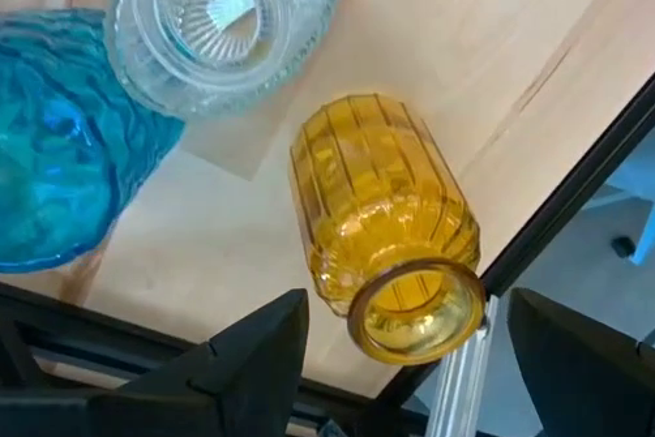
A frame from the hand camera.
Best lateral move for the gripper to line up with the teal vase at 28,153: left.
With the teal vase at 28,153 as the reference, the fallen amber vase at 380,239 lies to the right in the picture.
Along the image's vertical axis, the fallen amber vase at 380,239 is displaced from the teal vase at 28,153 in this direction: down.
